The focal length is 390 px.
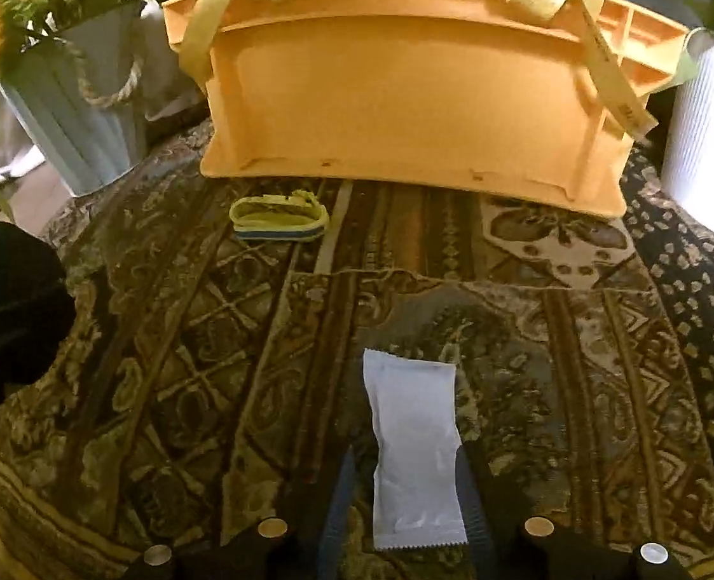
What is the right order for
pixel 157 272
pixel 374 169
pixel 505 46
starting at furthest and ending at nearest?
pixel 374 169 → pixel 157 272 → pixel 505 46

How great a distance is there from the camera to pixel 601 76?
0.468ft

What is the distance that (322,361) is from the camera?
0.162 m

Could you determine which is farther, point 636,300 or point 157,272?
point 157,272

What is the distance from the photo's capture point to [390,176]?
0.763 ft

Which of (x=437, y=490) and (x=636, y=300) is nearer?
(x=437, y=490)

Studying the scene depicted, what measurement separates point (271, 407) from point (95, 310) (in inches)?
5.45

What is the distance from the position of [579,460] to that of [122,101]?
0.400 m

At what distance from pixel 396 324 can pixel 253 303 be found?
7.0 centimetres

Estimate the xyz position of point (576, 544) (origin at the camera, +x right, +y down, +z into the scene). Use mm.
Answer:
(44, 50, 58)

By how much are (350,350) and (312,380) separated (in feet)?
0.069

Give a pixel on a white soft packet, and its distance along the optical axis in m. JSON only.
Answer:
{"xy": [414, 442], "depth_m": 0.131}

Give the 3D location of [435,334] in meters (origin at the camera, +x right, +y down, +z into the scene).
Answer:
(0.034, 0.019, 0.167)

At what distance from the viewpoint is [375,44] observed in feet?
0.601

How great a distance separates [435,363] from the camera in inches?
6.11

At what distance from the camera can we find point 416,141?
0.226 m

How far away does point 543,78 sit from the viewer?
172mm

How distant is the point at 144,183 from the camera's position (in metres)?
0.297
